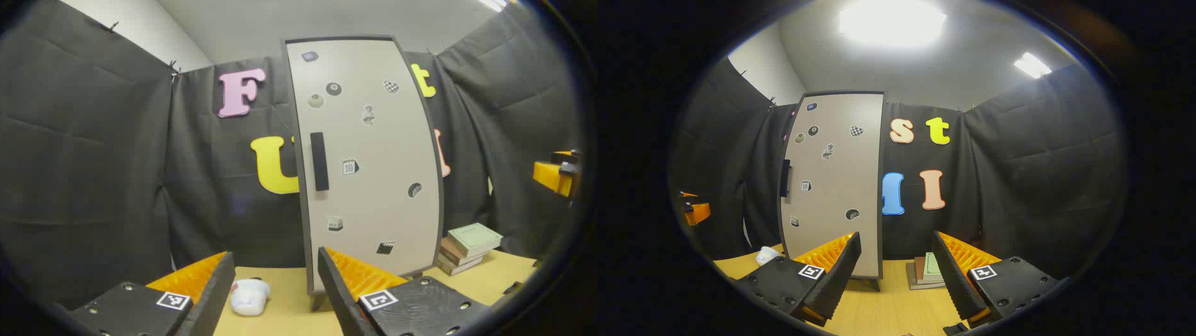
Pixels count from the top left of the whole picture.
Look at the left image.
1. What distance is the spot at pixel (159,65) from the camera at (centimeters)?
approximately 110.8 cm
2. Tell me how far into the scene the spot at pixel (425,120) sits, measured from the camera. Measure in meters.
approximately 0.479 m
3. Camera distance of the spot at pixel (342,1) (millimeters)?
approximately 1695 mm
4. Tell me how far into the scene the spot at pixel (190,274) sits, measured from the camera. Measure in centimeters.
approximately 10.5 cm
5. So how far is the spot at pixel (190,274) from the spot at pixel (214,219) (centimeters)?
approximately 105.2 cm
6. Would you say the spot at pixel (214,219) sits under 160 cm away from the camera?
yes
